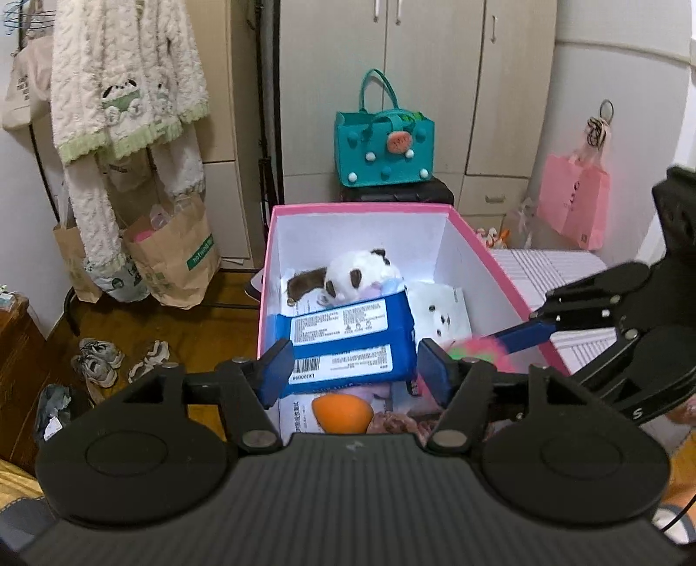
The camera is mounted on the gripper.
Query: How far back from the lens is the pink box near (361,210)? Use a full sentence.
Result: The range from the camera to the pink box near (361,210) is 355 mm.
Query: is the camera less than 3000 mm away from the point at (142,318)
Write 1 for yes and 0 for no.
Result: 1
Query: Estimate how far from the lens the point at (292,196) is. Use a full sentence.
Result: The distance between the lens and the point at (292,196) is 1138 mm.
Query: Range to the point at (214,203)? Use a full sentence.
Result: The point at (214,203) is at a depth of 1223 mm.
Query: How far is the point at (142,318) from the pink box near (361,210)? Use a full sentence.
Result: Between the point at (142,318) and the pink box near (361,210), the distance is 1276 mm.
